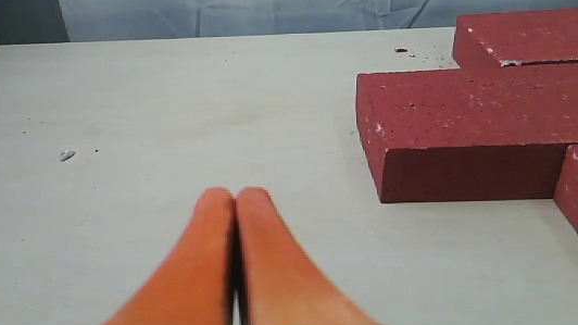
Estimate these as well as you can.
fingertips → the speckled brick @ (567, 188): 13.8 inches.
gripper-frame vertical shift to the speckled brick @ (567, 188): Down 4.9 inches.
